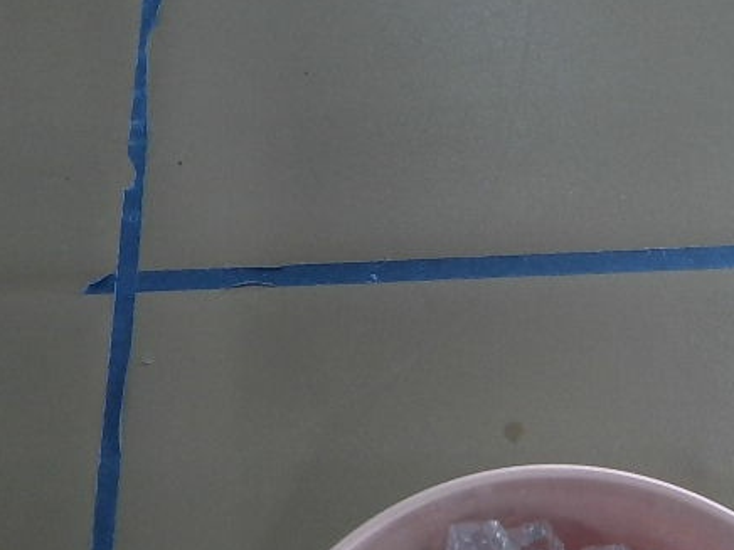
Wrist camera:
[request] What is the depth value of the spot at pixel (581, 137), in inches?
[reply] 13.9 in
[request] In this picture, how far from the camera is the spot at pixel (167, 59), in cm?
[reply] 39.5 cm
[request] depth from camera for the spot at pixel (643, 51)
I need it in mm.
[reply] 360 mm
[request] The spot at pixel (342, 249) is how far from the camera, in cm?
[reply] 35.6 cm
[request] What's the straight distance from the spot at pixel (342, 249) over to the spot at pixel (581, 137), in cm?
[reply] 12.2 cm
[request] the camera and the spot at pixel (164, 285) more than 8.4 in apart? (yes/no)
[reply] Yes
